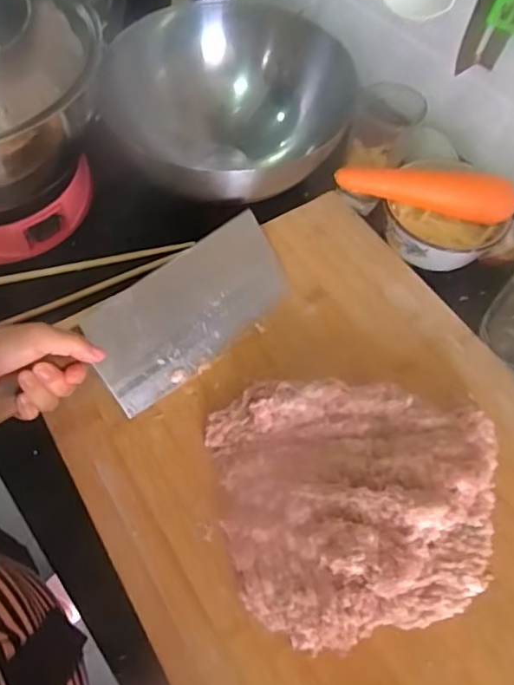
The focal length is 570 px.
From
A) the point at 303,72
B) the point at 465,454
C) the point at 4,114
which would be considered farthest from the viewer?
the point at 303,72

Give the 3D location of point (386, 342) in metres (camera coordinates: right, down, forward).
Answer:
(0.119, -0.002, 0.572)

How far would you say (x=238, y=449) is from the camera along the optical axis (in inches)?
19.82

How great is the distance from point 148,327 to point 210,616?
24.1cm

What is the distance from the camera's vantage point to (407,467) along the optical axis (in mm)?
478

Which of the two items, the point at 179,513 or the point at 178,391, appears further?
the point at 178,391

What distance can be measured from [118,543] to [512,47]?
0.568m

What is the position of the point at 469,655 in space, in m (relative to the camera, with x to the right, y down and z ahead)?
(0.150, 0.227, 0.455)

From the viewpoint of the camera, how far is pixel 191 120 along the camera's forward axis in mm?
609

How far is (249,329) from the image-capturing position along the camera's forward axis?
0.557 metres

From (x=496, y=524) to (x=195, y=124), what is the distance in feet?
1.583

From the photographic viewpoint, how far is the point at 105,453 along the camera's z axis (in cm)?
49.6

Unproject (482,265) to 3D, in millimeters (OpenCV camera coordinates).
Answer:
(229, -84, 626)

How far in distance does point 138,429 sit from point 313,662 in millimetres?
225

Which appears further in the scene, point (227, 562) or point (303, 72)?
point (303, 72)

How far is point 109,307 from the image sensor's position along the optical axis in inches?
19.73

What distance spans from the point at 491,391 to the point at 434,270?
0.460 ft

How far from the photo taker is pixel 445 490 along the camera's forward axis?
46.6 centimetres

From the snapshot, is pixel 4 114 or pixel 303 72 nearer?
pixel 4 114

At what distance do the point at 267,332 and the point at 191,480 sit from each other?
16.0cm

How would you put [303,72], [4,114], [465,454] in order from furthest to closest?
[303,72] → [465,454] → [4,114]

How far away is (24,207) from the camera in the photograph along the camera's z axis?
0.526m

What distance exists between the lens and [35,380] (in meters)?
0.449
